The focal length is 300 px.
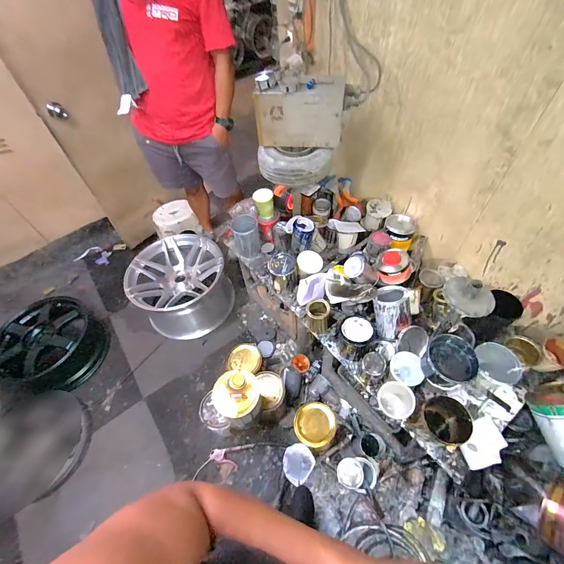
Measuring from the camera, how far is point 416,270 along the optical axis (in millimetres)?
1008

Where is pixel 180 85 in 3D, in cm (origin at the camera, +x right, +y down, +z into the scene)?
(-42.9, -83.2, 125.6)

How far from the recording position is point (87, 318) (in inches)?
62.75

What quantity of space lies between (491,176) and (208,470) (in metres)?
1.50

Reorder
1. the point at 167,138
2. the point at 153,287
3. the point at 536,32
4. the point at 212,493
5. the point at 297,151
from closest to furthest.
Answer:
the point at 212,493 < the point at 536,32 < the point at 297,151 < the point at 167,138 < the point at 153,287

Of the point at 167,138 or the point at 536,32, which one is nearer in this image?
the point at 536,32

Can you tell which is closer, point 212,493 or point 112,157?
point 212,493

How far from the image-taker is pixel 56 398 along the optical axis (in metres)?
1.49

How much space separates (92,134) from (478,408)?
2103mm

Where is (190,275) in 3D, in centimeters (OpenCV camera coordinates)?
(-52.2, -3.6, 169.0)

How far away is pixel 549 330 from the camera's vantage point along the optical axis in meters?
0.91

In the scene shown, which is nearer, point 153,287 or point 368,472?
point 368,472

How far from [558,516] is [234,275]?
163.9cm

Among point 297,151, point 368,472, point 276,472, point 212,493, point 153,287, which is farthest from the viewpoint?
point 153,287

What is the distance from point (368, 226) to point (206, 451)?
3.922ft

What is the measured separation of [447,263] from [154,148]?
1.43m

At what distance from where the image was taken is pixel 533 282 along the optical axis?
2.822 ft

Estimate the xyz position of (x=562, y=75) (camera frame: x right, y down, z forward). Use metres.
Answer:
(0.567, -0.417, 0.598)

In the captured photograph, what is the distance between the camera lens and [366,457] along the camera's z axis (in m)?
1.21

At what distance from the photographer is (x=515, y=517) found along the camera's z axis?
2.942 feet

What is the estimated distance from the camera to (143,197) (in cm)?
205.6

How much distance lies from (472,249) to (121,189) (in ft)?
6.48

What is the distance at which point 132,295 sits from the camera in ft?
5.07
